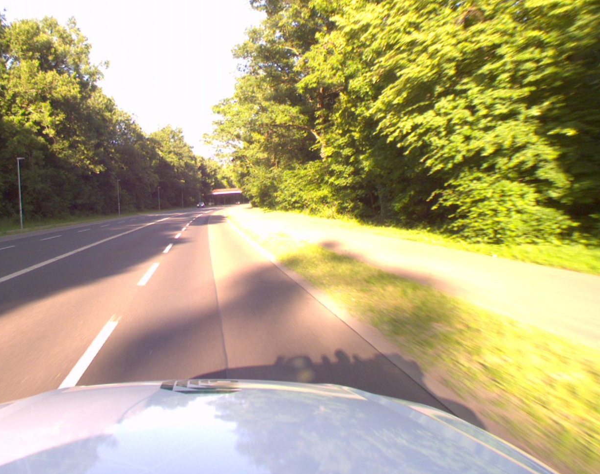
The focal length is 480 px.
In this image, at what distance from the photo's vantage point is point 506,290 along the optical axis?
27.9 ft

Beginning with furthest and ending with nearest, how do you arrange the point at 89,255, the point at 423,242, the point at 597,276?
the point at 423,242 → the point at 89,255 → the point at 597,276

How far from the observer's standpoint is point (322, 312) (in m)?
7.02

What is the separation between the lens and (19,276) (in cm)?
933

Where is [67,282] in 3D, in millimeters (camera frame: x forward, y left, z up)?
(8740, 4609, -916)

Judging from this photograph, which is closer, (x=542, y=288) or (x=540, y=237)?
(x=542, y=288)

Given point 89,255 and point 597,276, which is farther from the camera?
point 89,255

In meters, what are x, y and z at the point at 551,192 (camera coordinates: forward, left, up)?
(13.33, -5.90, 1.15)

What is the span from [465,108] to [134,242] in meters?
12.3

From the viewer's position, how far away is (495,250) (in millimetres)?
13077

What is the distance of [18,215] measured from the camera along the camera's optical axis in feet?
116

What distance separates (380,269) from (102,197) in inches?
2462

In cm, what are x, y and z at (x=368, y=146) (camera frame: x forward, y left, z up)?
(2620, -330, 475)

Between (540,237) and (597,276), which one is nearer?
(597,276)

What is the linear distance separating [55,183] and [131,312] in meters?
46.9

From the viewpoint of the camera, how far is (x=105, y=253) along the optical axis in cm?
1408

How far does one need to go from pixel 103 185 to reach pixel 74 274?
62924 mm

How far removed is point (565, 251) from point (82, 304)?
1008 centimetres

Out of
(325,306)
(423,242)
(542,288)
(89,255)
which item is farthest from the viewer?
(423,242)

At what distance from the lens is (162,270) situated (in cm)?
1062

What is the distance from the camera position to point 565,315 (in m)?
6.90

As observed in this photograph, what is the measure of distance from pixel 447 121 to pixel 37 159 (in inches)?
1455

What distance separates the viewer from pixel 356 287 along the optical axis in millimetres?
8666
